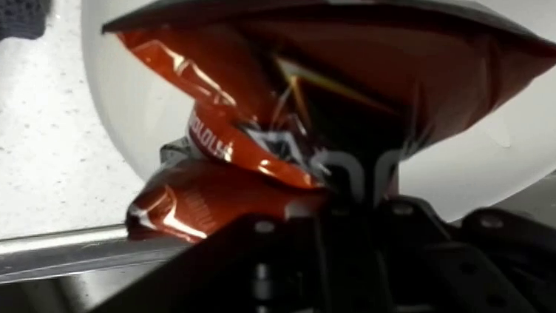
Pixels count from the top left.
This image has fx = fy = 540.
[request] I wonder if the spot at pixel column 21, row 276 is further away from the camera than the packet near column 452, row 60. Return a boolean.
[reply] true
[request] Distance of the spot at pixel column 270, row 224 from the lens?
[reply] about 122 mm
[request] For the log: distance between the spot at pixel column 270, row 224 and the packet near column 452, row 60?
[reply] about 59 mm
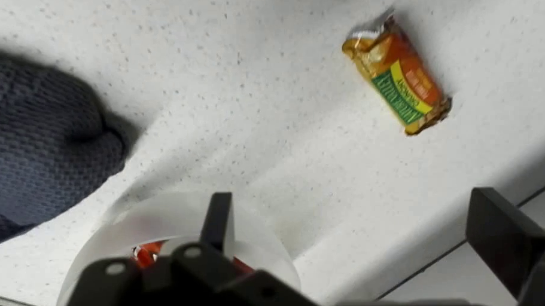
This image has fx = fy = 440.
[request] I wonder if the spot at pixel column 34, row 292 is further away from the camera than the spot at pixel column 535, row 0. Return a boolean.
[reply] true
[request] Distance of the small wrapped bar near column 401, row 82 from the lens?
[reply] about 324 mm
[request] For the log: distance between the small wrapped bar near column 401, row 82 and the spot at pixel column 417, row 238?
[reply] about 228 mm
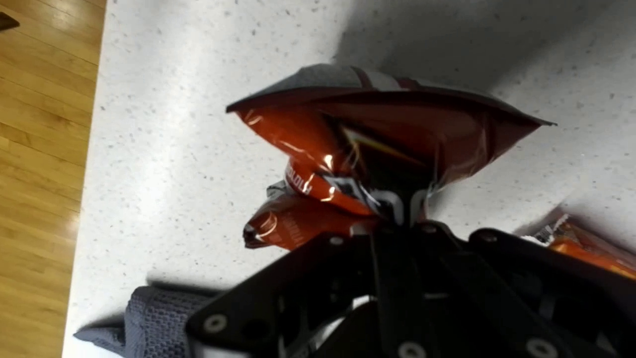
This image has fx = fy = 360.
[request] I wonder if the packet near column 292, row 129 is further away from the camera than the spot at pixel column 595, row 136. Return a boolean.
[reply] false
[request] Distance of the spot at pixel column 225, row 96 from the lens?
[reply] about 201 mm
[request] For the log: distance between the spot at pixel column 214, row 178 and the packet near column 292, row 129?
[reply] about 120 mm
